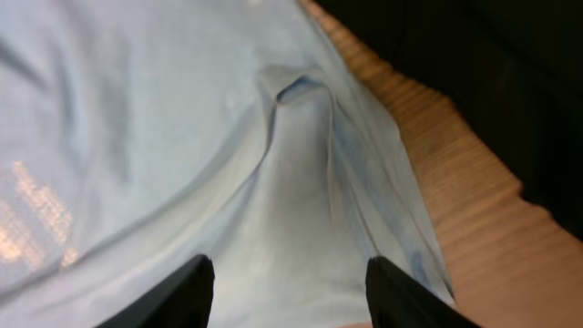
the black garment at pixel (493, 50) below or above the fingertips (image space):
above
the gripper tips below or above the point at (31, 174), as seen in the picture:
below
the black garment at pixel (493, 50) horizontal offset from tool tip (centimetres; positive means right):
9.6
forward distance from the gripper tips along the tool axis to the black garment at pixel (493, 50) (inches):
3.0
